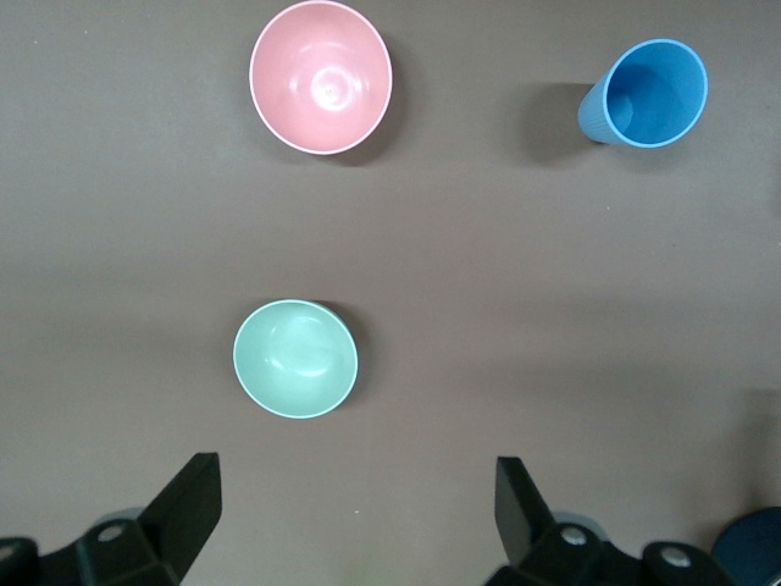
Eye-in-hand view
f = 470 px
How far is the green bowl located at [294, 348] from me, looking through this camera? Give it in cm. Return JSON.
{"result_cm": 55.6}
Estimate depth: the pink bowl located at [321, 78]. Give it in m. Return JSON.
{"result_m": 0.480}
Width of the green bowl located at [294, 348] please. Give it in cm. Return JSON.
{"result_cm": 13.6}
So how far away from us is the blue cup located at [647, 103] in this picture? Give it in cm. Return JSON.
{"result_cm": 45.2}
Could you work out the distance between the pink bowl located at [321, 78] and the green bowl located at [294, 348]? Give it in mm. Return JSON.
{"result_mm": 297}
